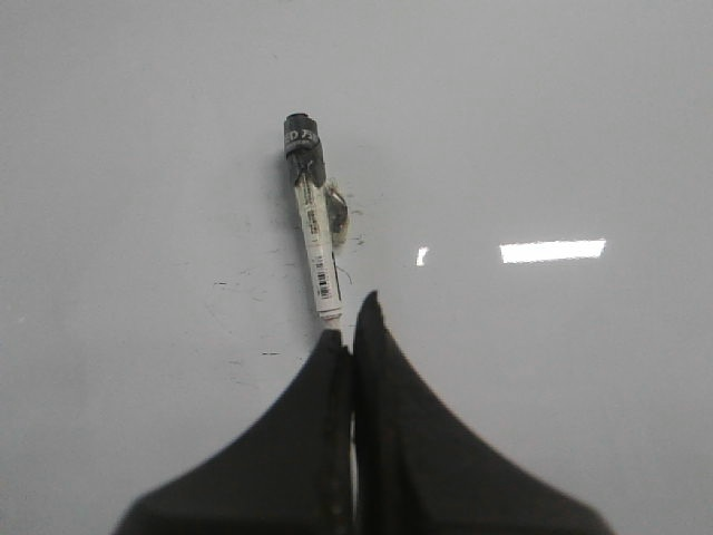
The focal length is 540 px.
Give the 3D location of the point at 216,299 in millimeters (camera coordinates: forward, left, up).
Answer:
(327, 84, -34)

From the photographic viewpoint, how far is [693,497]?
298 millimetres

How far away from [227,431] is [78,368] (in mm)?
96

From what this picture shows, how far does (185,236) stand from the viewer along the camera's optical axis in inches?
13.07

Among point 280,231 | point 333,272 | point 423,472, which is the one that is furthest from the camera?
point 280,231

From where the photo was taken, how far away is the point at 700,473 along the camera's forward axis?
29.9cm

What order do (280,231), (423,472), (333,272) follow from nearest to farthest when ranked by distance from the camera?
1. (423,472)
2. (333,272)
3. (280,231)

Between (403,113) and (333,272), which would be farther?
(403,113)

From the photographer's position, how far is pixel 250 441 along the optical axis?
0.075 metres

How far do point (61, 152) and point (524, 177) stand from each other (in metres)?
0.283

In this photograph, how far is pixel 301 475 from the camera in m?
0.065

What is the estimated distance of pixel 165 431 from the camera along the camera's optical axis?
1.043ft

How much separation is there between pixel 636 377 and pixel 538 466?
0.243 feet

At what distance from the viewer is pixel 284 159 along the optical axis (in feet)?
1.102

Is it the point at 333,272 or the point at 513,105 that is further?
the point at 513,105

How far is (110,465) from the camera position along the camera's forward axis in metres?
0.318

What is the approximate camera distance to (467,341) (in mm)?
317

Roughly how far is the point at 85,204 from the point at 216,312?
0.105 meters

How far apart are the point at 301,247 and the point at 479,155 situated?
0.399 ft

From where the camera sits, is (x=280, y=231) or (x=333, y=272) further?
(x=280, y=231)

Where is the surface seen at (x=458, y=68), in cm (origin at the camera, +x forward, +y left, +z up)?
(34.0, -6.3, 10.8)

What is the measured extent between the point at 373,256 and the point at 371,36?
13.9 cm

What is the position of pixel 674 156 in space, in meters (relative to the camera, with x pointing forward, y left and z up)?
(0.326, -0.188, 0.051)
